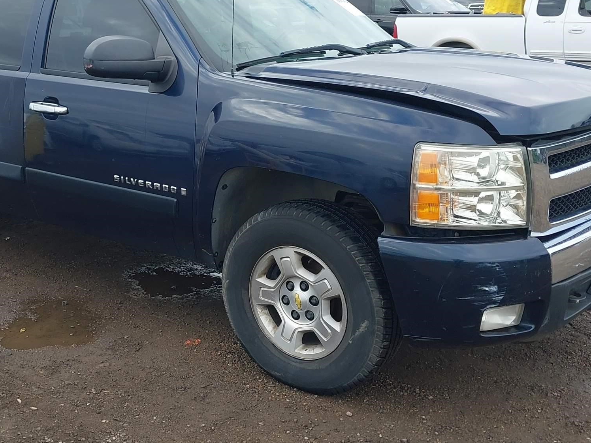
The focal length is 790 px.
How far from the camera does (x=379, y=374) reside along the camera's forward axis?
3.69 metres

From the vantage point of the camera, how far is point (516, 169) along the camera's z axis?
2.97 m

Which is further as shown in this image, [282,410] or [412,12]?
[412,12]

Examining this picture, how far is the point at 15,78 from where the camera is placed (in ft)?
13.7

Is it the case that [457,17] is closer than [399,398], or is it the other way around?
[399,398]

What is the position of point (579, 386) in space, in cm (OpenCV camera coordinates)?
(124, 72, 366)

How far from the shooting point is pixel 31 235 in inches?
222

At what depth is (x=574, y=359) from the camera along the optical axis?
390 cm

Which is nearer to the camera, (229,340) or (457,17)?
(229,340)

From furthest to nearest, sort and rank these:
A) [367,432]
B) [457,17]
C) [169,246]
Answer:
[457,17] > [169,246] > [367,432]

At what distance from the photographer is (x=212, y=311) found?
172 inches

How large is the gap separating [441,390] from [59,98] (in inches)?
92.6

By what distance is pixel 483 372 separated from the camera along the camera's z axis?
3.79 metres

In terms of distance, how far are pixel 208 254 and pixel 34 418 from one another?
106 centimetres

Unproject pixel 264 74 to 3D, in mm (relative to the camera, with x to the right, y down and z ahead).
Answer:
(-137, -654, 3467)

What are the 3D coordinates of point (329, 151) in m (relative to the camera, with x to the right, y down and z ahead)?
(0.13, -0.28, 3.11)

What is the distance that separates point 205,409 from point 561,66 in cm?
238

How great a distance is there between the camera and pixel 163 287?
4.72 metres

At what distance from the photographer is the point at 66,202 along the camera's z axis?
4117 millimetres

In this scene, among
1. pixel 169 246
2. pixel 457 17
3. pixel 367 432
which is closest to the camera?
pixel 367 432

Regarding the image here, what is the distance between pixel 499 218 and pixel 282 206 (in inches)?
35.1

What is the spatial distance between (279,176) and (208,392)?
100 cm

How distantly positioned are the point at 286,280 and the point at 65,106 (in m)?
1.53
